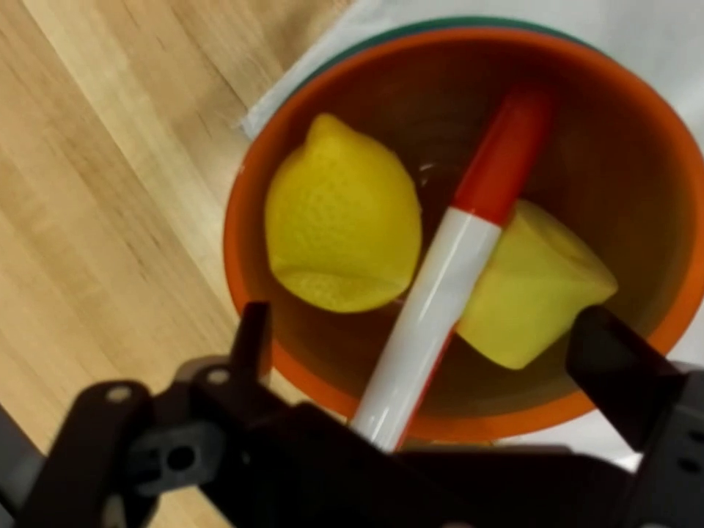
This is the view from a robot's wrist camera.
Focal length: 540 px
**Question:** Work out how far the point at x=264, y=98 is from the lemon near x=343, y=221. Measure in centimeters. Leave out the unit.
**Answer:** 7.4

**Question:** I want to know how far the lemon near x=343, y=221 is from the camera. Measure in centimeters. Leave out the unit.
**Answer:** 14.9

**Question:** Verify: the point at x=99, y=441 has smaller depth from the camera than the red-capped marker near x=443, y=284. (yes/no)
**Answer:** yes

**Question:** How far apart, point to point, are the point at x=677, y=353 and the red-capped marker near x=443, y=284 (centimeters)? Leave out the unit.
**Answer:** 9.9

